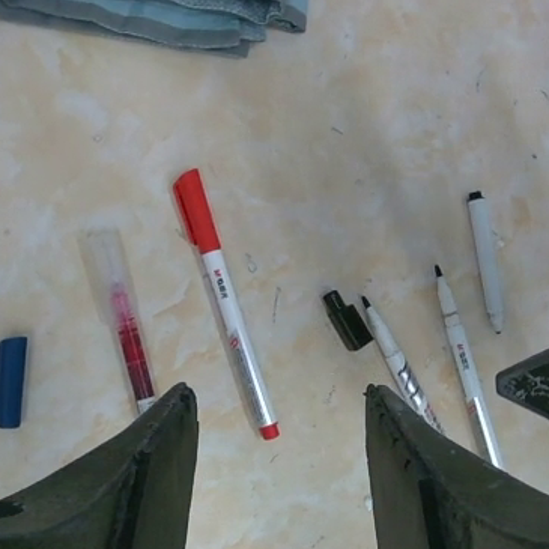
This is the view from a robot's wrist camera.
Suppose the image is cut down the middle and the two halves trade places. Would the blue cap at pixel column 9, row 351 then sit in the left-hand half?
=> no
Sideways bump of the blue cap at pixel column 9, row 351 with the gripper: leading edge is right or left, camera view?
=> left
